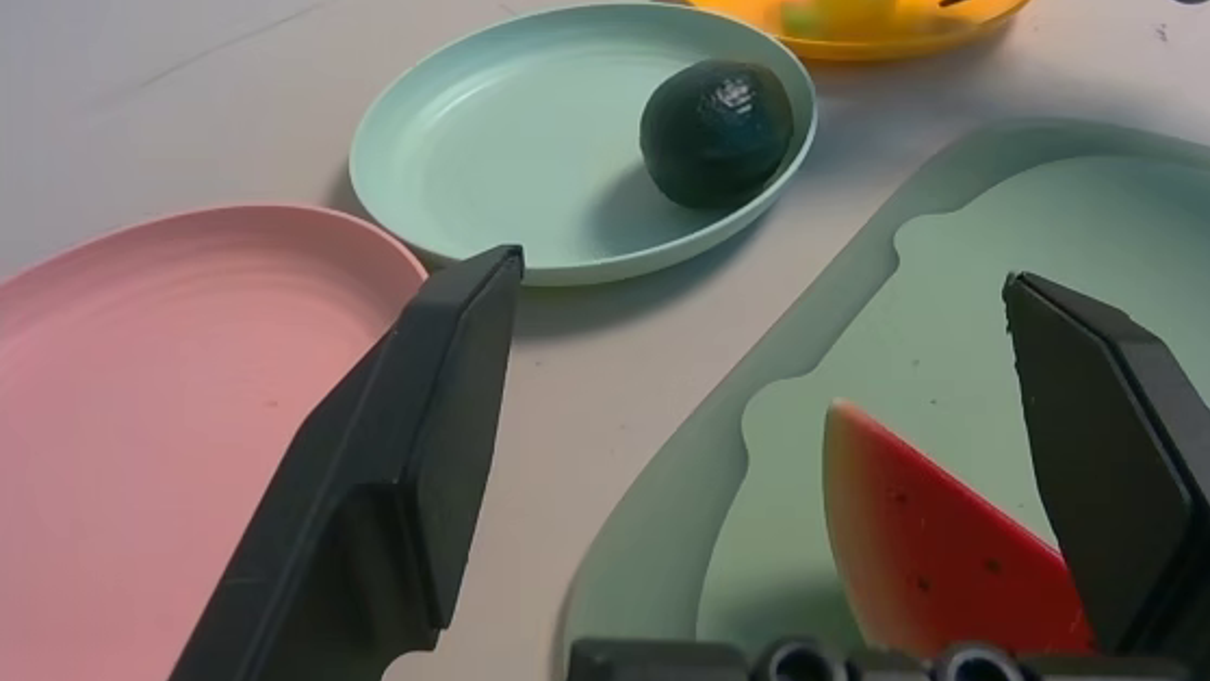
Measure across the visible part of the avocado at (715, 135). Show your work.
Actual size: about 6.4 cm
Endpoints: (651, 178), (785, 89)
Size in the image = sqrt((785 - 651)^2 + (178 - 89)^2) = 161 px
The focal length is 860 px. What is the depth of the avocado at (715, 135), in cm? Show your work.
Distance from the camera = focal length * actual size / size in the image = 860 * 6.4 / 161 = 34.2 cm
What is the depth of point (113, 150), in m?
0.430
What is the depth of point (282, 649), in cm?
6.7
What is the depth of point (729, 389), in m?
0.286
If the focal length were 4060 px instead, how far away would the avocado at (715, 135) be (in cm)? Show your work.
Distance from the camera = focal length * actual size / size in the image = 4060 * 6.4 / 161 = 161.4 cm
